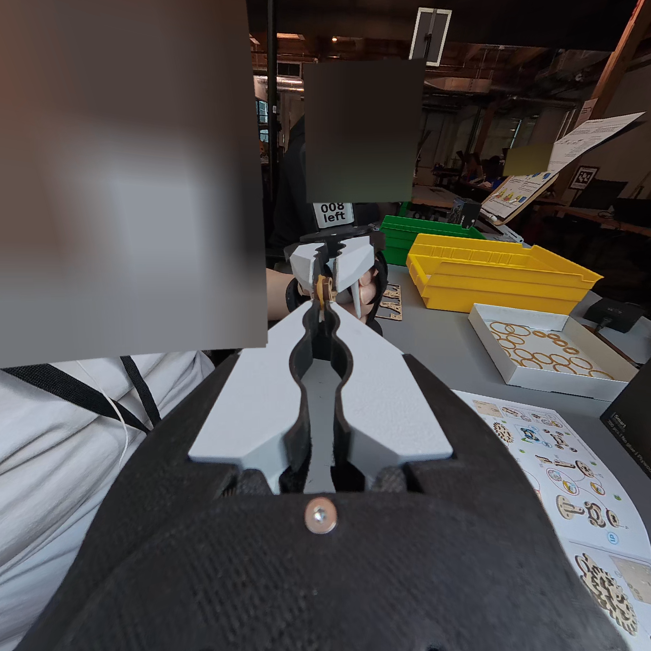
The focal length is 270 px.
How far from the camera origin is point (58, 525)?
0.214 metres

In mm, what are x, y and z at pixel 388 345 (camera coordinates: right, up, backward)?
(23, -7, -100)

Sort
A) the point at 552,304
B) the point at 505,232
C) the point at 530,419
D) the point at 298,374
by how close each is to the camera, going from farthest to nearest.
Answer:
the point at 505,232
the point at 552,304
the point at 530,419
the point at 298,374

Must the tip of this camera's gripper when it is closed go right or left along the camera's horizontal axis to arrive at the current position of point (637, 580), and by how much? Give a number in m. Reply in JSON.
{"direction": "right", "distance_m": 0.227}

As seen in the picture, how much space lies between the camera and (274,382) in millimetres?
84

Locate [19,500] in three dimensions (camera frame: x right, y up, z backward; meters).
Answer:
(-0.206, -0.118, -0.184)

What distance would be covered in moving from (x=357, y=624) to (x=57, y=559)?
31.8 centimetres

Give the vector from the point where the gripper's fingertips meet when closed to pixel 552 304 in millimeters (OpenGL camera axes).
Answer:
(429, 26, -361)

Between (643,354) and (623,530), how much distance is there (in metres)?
0.410

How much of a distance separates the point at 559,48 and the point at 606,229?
10.203ft

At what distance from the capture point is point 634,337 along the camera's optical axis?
0.512 metres

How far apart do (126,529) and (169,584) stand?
0.65 inches

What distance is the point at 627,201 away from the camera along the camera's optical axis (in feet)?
5.956

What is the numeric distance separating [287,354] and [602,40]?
19.808ft

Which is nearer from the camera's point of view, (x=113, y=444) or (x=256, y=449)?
(x=256, y=449)

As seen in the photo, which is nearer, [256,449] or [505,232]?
[256,449]

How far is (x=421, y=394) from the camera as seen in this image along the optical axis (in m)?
0.080

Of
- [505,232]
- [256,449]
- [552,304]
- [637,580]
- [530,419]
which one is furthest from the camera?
[505,232]

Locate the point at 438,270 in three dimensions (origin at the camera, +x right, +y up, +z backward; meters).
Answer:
(0.205, 0.100, -0.495)

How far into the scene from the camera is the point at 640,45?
15.082 ft

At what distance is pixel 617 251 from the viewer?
2013mm

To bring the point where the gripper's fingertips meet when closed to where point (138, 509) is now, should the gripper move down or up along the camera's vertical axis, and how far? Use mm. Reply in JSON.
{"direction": "down", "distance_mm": 50}

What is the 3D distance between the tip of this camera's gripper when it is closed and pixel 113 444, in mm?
234

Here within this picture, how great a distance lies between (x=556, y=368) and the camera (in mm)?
410

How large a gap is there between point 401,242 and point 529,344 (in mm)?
416

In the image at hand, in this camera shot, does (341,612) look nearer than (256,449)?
Yes

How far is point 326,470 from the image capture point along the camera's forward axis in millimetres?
253
